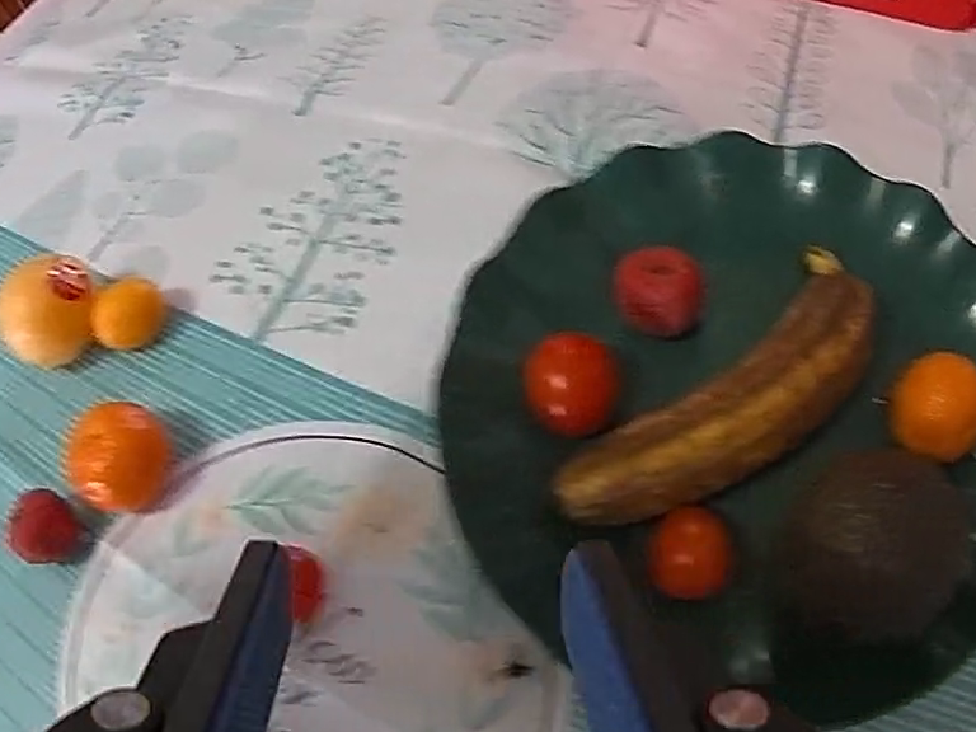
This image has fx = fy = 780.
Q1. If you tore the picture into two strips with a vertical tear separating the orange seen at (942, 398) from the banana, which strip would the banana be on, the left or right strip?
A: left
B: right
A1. A

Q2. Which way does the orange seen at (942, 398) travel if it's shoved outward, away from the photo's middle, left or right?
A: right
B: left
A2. A

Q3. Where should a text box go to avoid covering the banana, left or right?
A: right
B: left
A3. B

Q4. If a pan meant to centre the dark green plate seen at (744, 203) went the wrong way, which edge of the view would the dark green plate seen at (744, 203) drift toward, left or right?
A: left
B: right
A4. B

